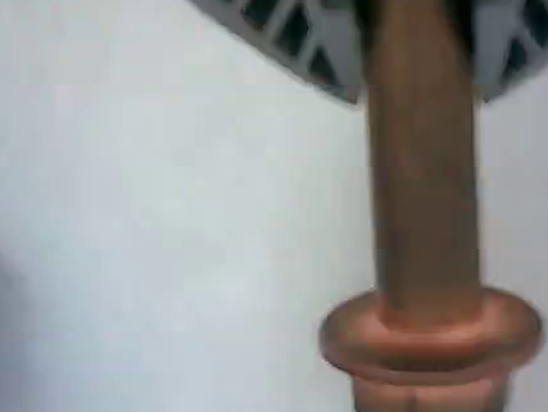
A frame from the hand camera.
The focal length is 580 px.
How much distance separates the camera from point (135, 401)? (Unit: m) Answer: The range from the camera to point (135, 401) is 0.17 meters.
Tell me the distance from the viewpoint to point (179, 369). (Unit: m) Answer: From where the picture was taken, point (179, 369) is about 0.16 meters away.
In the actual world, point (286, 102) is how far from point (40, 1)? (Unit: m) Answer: Straight-line distance, point (286, 102) to point (40, 1): 0.07 meters.
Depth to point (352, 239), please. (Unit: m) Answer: Point (352, 239) appears at a camera distance of 0.15 meters.
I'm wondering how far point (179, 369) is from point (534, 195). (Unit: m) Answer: From point (534, 195) to point (179, 369) it is 0.10 meters.
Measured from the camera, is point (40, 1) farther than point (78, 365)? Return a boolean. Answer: false
